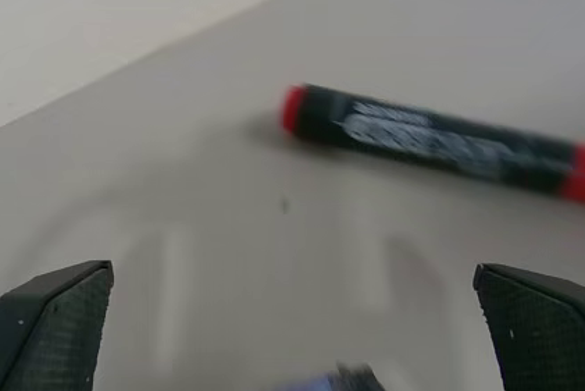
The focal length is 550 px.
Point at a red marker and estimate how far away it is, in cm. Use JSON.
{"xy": [581, 173], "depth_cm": 16.4}
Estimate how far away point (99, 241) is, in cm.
18.0
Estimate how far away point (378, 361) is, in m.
0.15
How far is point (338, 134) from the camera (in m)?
0.18
